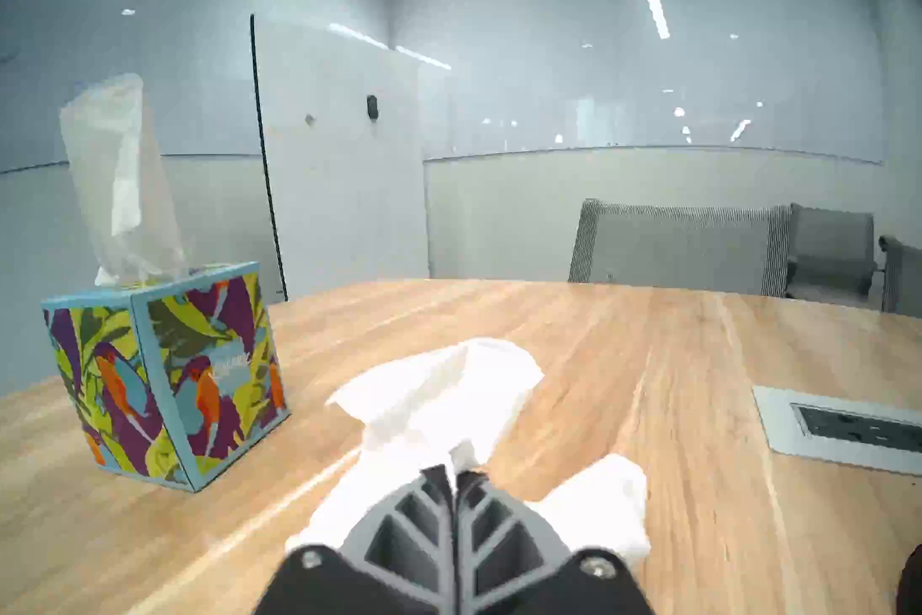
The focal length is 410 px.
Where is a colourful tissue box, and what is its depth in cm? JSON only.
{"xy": [163, 378], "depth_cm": 22.2}
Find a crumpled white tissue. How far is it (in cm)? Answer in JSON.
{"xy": [443, 401], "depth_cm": 15.0}
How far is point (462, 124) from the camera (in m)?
2.63
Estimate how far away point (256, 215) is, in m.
2.02
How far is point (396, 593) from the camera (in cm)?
6.9
